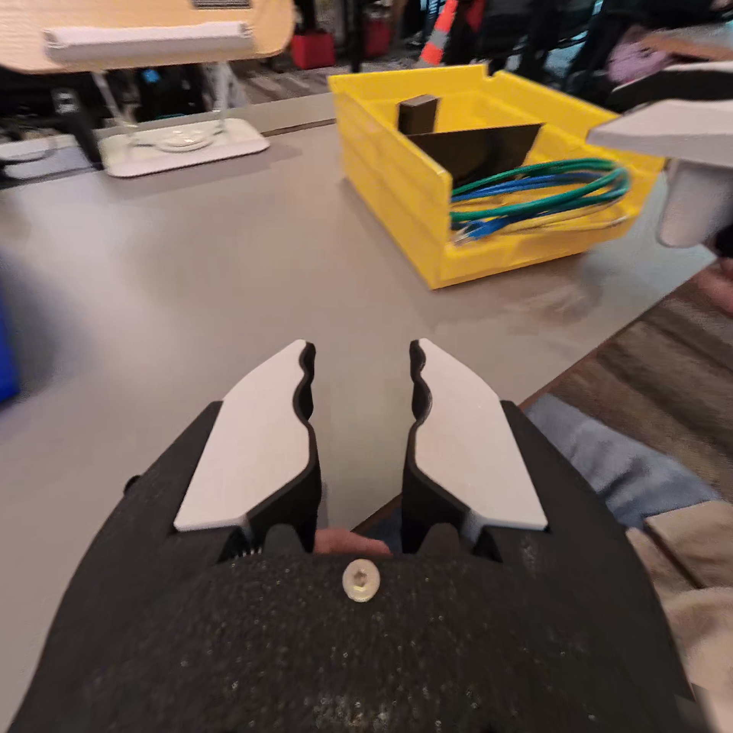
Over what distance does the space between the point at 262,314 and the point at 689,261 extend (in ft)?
1.455

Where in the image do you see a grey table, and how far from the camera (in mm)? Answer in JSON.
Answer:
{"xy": [198, 277], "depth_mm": 298}

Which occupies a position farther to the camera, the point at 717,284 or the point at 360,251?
the point at 360,251

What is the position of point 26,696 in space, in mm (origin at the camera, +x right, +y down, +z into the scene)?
(-45, 44, 41)

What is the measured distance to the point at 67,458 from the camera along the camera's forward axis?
19.2 centimetres

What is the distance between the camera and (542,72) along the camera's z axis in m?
2.927

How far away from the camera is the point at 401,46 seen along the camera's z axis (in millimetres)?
4189

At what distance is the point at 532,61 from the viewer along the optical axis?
2691mm

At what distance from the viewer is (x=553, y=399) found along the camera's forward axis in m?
0.366

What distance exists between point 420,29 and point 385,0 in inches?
24.63

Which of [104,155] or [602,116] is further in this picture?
[104,155]

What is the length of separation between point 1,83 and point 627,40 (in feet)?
8.783

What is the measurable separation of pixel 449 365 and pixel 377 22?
17.875ft

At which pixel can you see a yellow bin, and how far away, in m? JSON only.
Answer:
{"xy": [396, 178], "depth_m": 0.277}

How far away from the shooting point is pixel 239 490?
67 mm

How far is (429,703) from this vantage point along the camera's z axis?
3.8cm

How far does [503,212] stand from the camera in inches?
9.51

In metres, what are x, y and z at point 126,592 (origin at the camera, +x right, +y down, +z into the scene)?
(-0.040, 0.037, 0.051)

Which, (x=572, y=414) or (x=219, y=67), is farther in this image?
(x=219, y=67)
